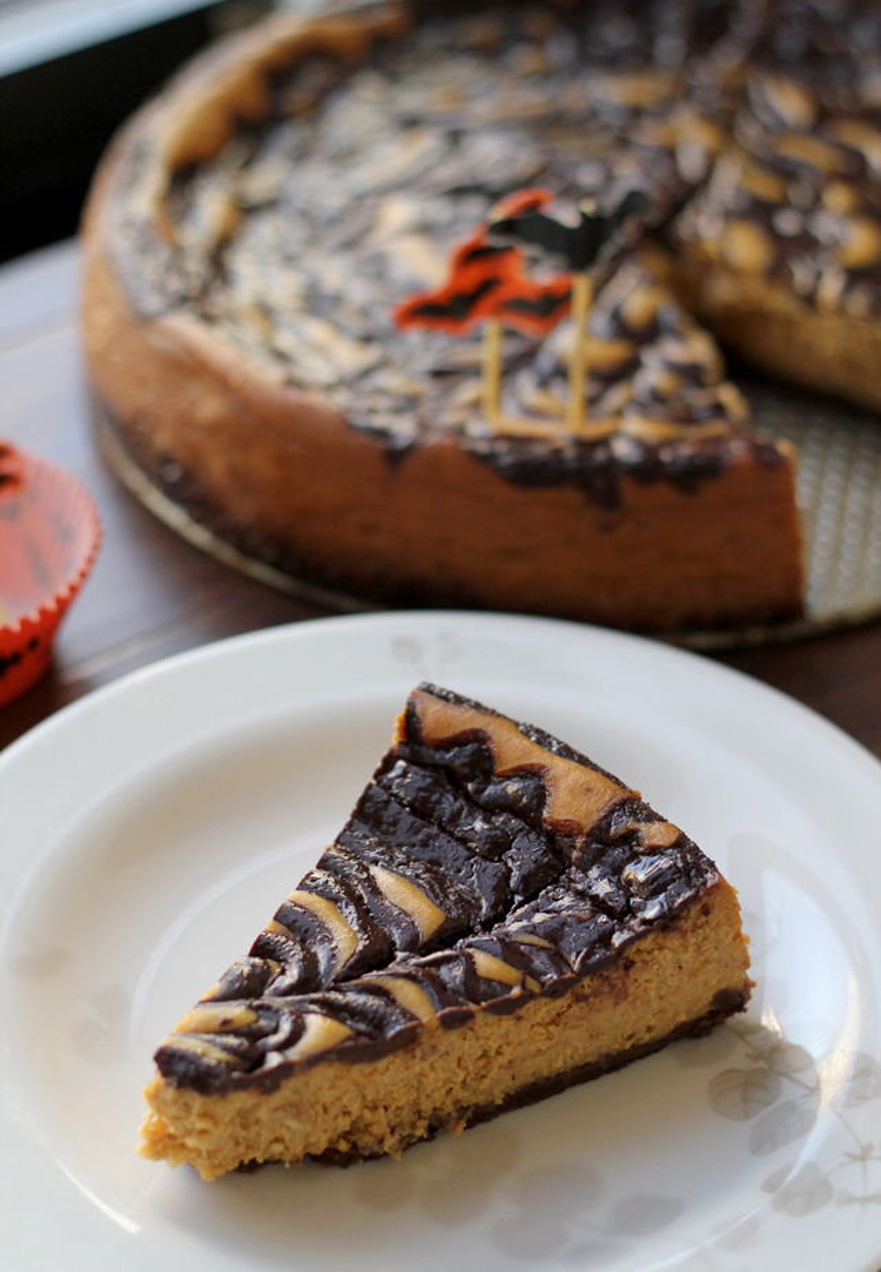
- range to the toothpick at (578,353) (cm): 52.0
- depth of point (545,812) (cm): 43.6
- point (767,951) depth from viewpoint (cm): 43.9
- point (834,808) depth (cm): 45.5
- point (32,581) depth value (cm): 51.9
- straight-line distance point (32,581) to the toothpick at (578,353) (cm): 15.5
